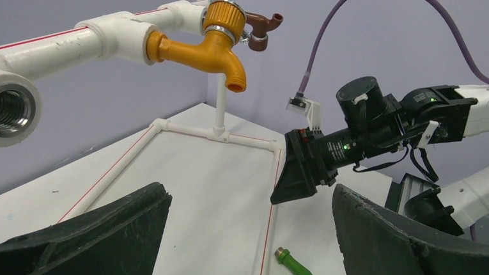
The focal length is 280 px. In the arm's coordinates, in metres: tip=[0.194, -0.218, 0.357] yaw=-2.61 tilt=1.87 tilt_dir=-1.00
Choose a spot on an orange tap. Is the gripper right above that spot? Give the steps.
Orange tap: pixel (209, 57)
Spot straight below the gripper: below the picture
Gap right in the picture ≈ -0.044 m
Gap up in the picture ≈ 0.143 m
Picture right, in the arm's axes = (cos(yaw), sin(yaw)) = (cos(-2.61), sin(-2.61)) = (-0.862, -0.507)
Picture up, in the arm's axes = (-sin(yaw), cos(yaw)) = (0.507, -0.862)
Move = gap right × picture right + gap up × picture up = -0.044 × (-0.862, -0.507) + 0.143 × (0.507, -0.862) = (0.110, -0.101) m
Target = tip + move = (0.194, -0.218) + (0.110, -0.101) = (0.304, -0.319) m
Length of the move = √(0.110² + (-0.101)²) = 0.149 m
Lined up (within 0.02 m)? 0.149 ≥ 0.02, so no
